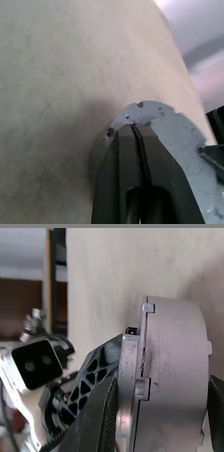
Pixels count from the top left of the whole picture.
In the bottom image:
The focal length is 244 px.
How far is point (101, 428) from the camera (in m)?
0.070
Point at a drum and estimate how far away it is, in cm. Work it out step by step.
Pixel: (170, 373)
Edge pixels: (118, 386), (207, 393)
Size in the image = sqrt((207 - 118)^2 + (393 - 386)^2) = 89 px
Physical size ≈ 3.3 cm
Distance = focal length * physical size / size in the image = 244 * 3.3 / 89 = 9.0 cm
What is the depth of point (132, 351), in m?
0.096
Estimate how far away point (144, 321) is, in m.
0.095
